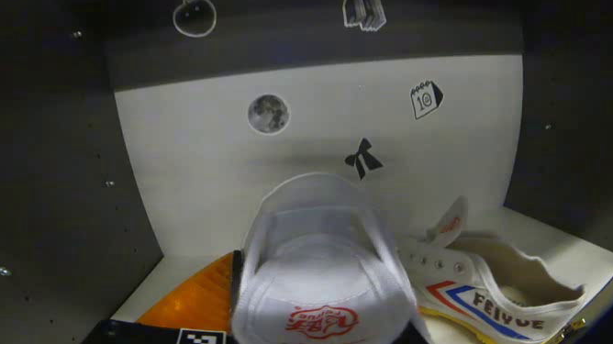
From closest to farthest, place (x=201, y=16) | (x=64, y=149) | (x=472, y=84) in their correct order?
(x=64, y=149)
(x=201, y=16)
(x=472, y=84)

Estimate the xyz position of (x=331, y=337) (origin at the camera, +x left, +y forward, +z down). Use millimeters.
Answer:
(-14, 109, 82)

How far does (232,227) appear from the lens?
31.3 cm

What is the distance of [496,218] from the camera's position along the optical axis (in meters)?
0.339

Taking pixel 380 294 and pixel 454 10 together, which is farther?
pixel 454 10

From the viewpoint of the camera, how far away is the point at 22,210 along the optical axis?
0.375 ft

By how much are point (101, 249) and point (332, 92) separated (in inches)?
10.38

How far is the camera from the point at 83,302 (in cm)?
15.8

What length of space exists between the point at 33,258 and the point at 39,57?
0.155 meters

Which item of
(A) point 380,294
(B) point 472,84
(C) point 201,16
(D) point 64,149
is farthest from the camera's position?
(B) point 472,84

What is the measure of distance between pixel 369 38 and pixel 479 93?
0.153 meters

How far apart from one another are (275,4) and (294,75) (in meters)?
0.077

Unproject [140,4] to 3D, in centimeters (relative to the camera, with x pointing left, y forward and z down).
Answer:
(14.9, 19.4, -17.2)

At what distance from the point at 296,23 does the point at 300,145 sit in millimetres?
130

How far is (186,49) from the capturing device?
0.223 meters

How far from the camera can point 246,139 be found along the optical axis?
27.0 centimetres

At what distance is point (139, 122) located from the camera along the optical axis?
0.246 meters

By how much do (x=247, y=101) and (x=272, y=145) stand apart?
0.174 feet

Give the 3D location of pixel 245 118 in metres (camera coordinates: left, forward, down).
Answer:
(0.056, 0.261, -0.055)

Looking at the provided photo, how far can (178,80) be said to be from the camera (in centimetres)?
23.4

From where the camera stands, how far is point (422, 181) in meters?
0.321

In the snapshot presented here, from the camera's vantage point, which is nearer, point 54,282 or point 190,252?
point 54,282

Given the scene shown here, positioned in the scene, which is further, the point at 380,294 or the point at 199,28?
the point at 199,28
